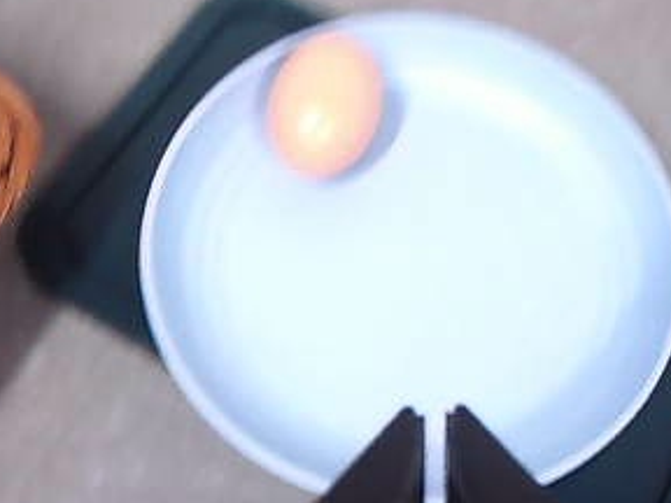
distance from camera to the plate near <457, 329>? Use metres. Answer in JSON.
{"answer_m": 0.396}
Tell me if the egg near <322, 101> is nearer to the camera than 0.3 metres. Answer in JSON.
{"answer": false}
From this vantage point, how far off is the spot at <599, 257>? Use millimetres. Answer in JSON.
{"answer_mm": 405}
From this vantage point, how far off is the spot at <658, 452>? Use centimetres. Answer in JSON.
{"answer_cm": 38.3}
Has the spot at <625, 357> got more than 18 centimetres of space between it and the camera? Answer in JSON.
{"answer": true}
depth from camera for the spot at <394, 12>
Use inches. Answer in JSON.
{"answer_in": 18.6}
